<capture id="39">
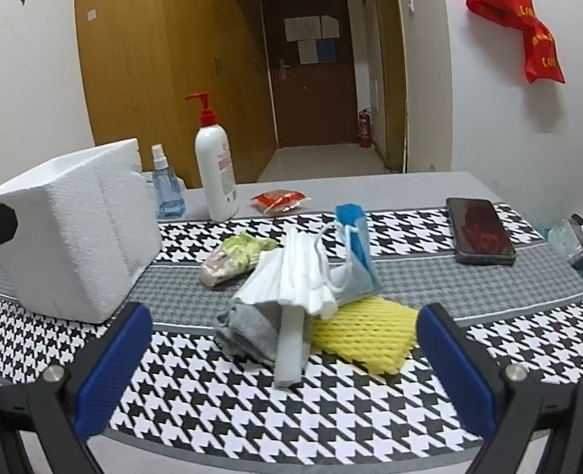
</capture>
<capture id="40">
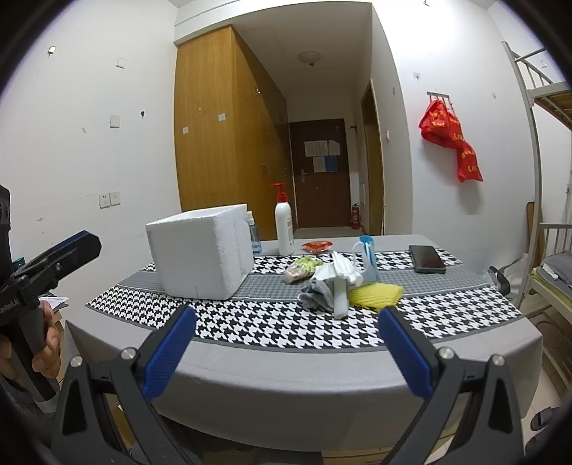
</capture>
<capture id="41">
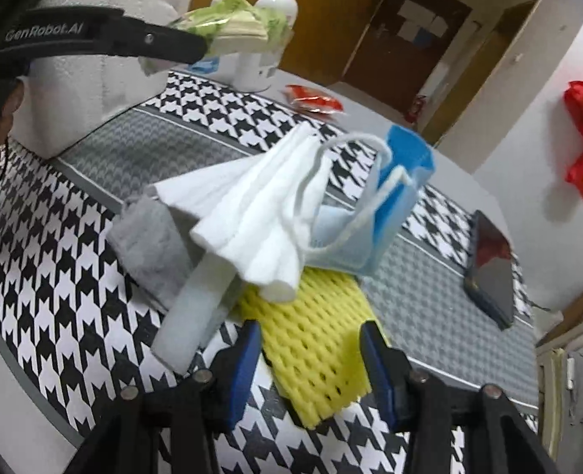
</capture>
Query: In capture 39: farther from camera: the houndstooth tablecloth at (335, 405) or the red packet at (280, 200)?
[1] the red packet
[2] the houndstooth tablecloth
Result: [1] the red packet
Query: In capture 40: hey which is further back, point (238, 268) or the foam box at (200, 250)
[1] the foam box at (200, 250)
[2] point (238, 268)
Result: [2] point (238, 268)
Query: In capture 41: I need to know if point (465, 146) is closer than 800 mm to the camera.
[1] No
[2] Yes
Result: [1] No
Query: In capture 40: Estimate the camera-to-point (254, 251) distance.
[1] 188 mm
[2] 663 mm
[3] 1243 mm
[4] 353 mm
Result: [2] 663 mm
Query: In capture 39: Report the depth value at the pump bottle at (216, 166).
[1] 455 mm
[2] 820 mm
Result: [1] 455 mm
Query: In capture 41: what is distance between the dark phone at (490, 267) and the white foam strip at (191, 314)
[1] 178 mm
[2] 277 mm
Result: [2] 277 mm
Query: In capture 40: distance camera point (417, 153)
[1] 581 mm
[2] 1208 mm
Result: [2] 1208 mm
